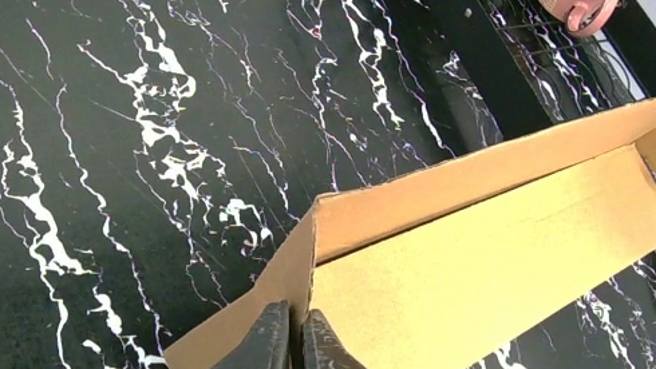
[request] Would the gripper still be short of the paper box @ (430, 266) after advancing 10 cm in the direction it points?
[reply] Nope
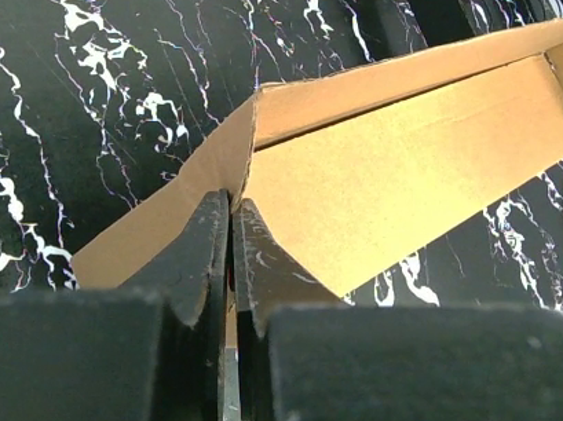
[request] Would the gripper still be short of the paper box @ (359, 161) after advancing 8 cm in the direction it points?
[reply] Nope
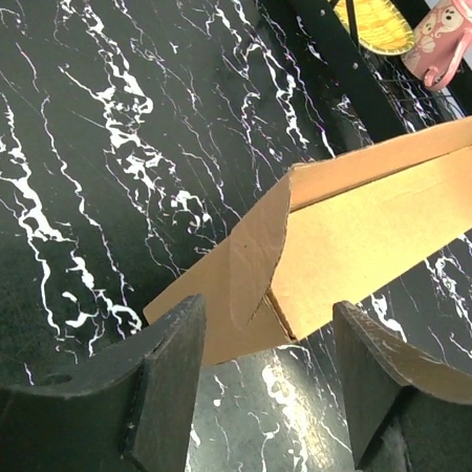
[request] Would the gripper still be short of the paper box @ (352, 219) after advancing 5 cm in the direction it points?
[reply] Yep
